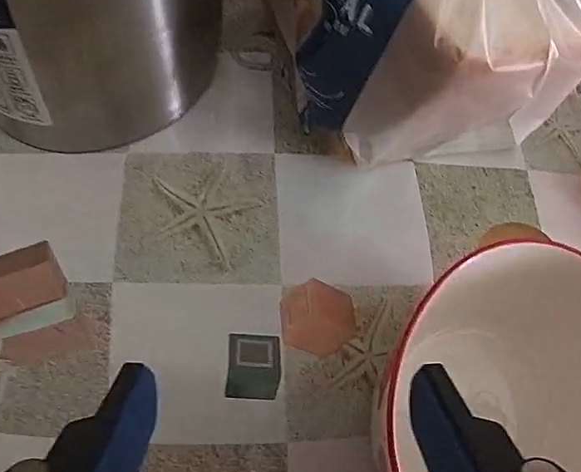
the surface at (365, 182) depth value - 0.225 metres
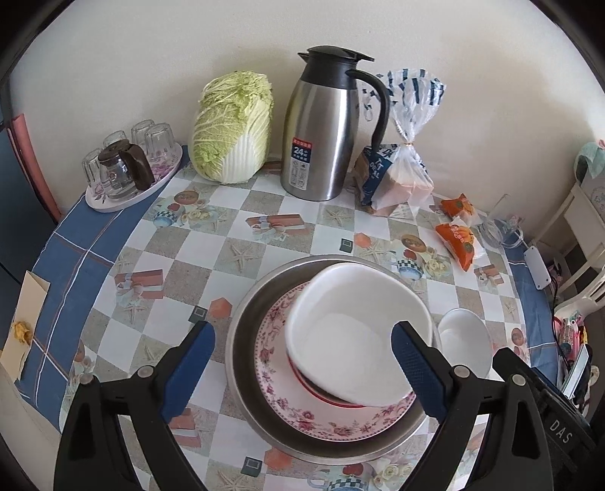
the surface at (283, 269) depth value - 0.260 metres
